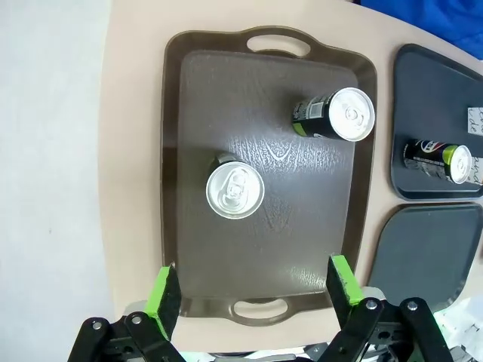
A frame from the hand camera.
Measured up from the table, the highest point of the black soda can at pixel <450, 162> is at 11.6 cm.
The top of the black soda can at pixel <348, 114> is 12.1 cm above the table.
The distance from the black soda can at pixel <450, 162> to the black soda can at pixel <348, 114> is 17.4 cm.
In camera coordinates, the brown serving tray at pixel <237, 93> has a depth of 33.7 cm.
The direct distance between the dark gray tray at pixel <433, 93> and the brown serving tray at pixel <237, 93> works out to 34.5 cm.
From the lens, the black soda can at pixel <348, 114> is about 24.1 cm away.
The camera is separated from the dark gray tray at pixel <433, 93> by 37.6 cm.
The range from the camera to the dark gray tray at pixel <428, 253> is 44.0 cm.
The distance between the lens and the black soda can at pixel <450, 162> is 27.8 cm.
